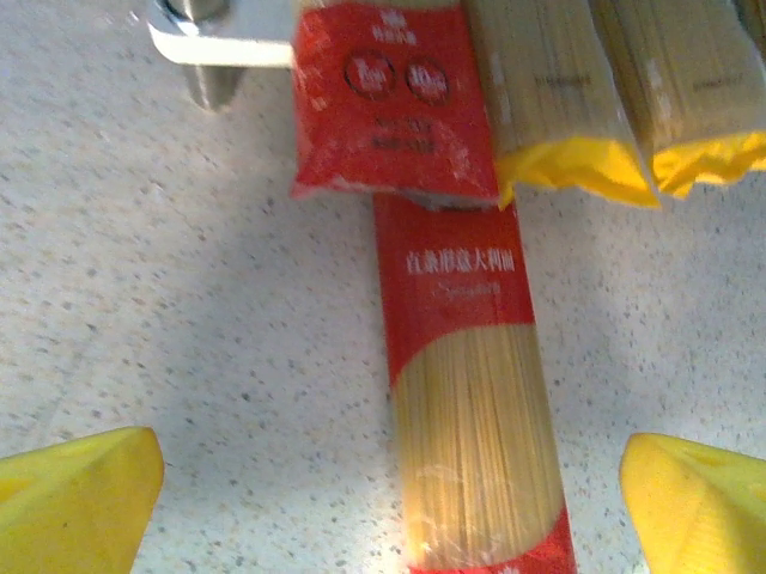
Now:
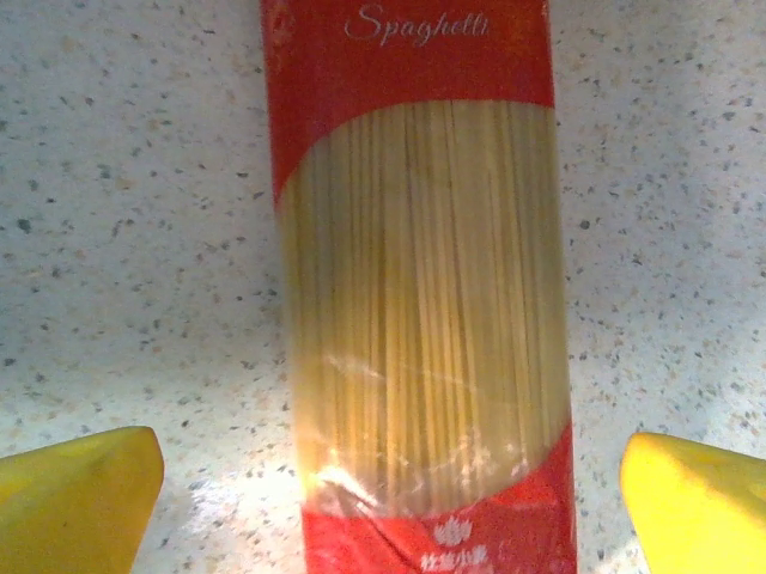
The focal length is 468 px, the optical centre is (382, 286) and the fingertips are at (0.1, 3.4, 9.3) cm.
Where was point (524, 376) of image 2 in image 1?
[537, 476]
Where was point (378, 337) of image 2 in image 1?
[457, 456]
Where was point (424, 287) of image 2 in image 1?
[479, 426]
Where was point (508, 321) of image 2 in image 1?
[525, 444]
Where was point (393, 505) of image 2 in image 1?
[472, 559]
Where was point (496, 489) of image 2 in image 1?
[529, 547]
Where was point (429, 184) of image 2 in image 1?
[477, 369]
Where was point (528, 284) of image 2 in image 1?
[533, 422]
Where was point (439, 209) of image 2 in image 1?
[484, 382]
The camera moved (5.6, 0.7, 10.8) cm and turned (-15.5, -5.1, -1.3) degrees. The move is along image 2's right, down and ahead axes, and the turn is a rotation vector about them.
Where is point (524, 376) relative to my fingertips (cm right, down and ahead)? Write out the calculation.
Match in image 1: (537, 476)
Lens distortion: small
Without the rotation = (537, 476) rotated by (15.5, 5.1, 1.3) degrees = (569, 347)
Parallax in x = 569 - 524 = 45 px
Pixels from centre = 569 - 382 = 187 px
Depth = (focal length * move right - pixels from centre * move ahead) / parallax = (468 * 5.6 - 187 * 10.8) / 45 = (2620.8 - 2019.6) / 45 = 601.2 / 45 = 13.4 cm
Right of the camera = (x - centre x) * depth / focal length = (524 - 382) * 13.4 / 468 = 4.1 cm
Down from the camera = (y - centre y) * depth / focal length = (376 - 286) * 13.4 / 468 = 2.6 cm
Offset = (right, down, depth) - fingertips = (4.1, 2.6, 13.4) - (0.1, 3.4, 9.3) = (4.0, -0.8, 4.1) cm
Would the fingertips close on that exact spot? no
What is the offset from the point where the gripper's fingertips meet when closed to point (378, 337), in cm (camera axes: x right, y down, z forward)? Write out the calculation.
Match in image 1: (457, 456)
Lens distortion: small
Without the rotation = (457, 456) rotated by (15.5, 5.1, 1.3) degrees = (493, 326)
Parallax in x = 493 - 378 = 115 px
Pixels from centre = 493 - 382 = 111 px
Depth = (focal length * move right - pixels from centre * move ahead) / parallax = (468 * 5.6 - 111 * 10.8) / 115 = (2620.8 - 1198.8) / 115 = 1422 / 115 = 12.4 cm
Right of the camera = (x - centre x) * depth / focal length = (378 - 382) * 12.4 / 468 = -0.1 cm
Down from the camera = (y - centre y) * depth / focal length = (337 - 286) * 12.4 / 468 = 1.4 cm
Offset = (right, down, depth) - fingertips = (-0.1, 1.4, 12.4) - (0.1, 3.4, 9.3) = (-0.2, -2.0, 3.1) cm
Would the fingertips close on that exact spot? no
